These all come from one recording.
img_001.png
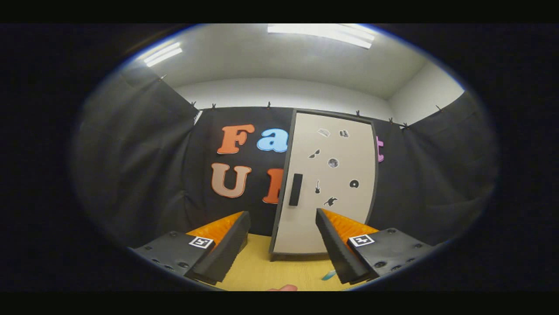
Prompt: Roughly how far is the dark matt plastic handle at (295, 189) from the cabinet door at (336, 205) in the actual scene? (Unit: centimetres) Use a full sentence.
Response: The actual distance between the dark matt plastic handle at (295, 189) and the cabinet door at (336, 205) is close to 18.6 cm.

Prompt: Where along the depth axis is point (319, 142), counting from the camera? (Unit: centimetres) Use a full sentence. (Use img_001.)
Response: The range from the camera to point (319, 142) is 57.6 cm.

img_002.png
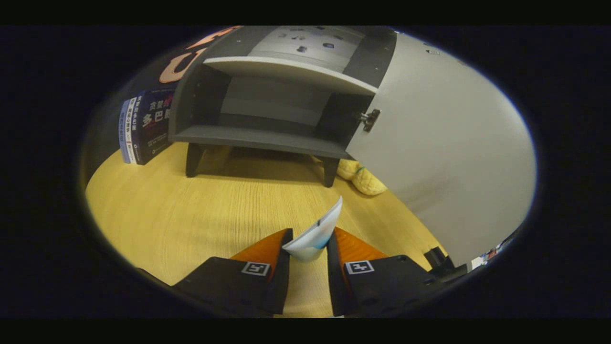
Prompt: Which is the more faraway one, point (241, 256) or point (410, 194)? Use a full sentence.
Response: As for point (241, 256) and point (410, 194), the farther away is point (410, 194).

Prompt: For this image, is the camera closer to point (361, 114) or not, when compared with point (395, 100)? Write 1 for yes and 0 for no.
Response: 0

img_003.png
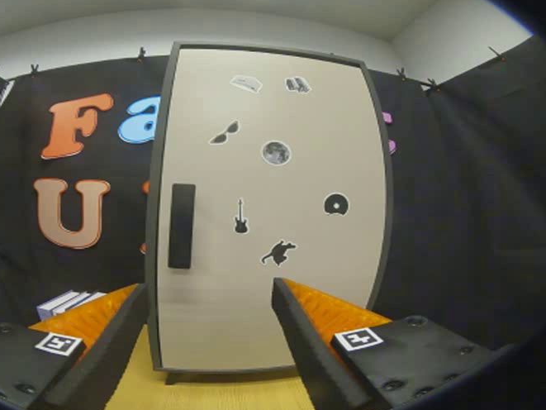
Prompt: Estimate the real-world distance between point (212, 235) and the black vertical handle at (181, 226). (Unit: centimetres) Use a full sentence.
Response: The segment joining point (212, 235) and the black vertical handle at (181, 226) has a length of 5.9 cm.

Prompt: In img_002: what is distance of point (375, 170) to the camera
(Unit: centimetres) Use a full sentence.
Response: The distance from the camera to point (375, 170) is 28.3 cm.

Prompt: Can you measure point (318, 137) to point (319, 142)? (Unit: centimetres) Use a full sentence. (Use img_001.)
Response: The segment joining point (318, 137) and point (319, 142) has a length of 2.5 cm.

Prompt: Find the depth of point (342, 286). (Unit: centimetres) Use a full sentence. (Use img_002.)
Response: The scene depth at point (342, 286) is 6.2 cm.

